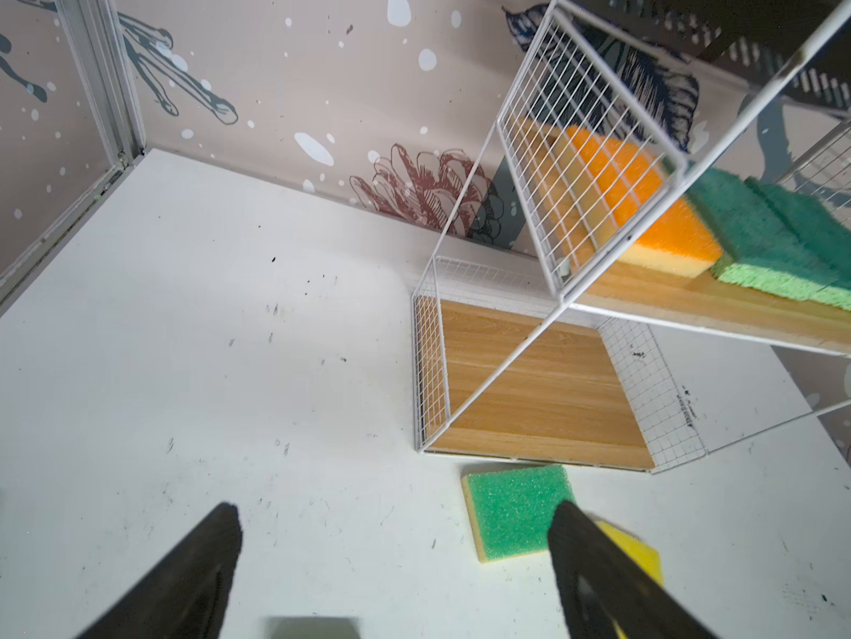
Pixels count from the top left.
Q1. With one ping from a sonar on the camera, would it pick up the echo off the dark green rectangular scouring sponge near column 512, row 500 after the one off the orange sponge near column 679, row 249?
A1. yes

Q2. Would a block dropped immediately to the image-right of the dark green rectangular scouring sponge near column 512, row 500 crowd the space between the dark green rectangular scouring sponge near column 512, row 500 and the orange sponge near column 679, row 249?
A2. yes

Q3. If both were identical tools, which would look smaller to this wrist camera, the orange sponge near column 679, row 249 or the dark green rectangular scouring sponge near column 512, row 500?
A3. the dark green rectangular scouring sponge

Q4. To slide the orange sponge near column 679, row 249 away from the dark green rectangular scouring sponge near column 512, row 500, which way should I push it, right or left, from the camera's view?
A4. right

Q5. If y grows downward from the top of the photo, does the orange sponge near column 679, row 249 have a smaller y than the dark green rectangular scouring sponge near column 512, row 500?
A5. yes

